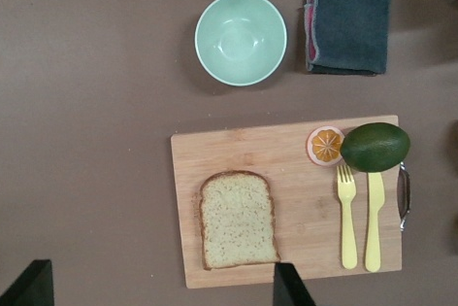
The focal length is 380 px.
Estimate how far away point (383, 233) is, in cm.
55.6
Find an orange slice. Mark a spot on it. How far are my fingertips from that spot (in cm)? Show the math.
Where the fingertips would meet: at (166, 271), depth ≈ 16.4 cm
Orange slice: at (323, 143), depth ≈ 53.8 cm
Forward = object depth − fingertip depth = 53.8 − 16.4 = 37.4 cm
Right of the fingertips ≈ 20.0 cm
Down from the fingertips ≈ -4.8 cm
Distance = √(forward² + right² + down²) = √(37.4² + 20.0² + (-4.8)²) = 42.7 cm
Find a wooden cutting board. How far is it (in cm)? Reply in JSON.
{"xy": [272, 152], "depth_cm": 54.6}
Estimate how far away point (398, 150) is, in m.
0.474
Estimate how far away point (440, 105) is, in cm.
54.2
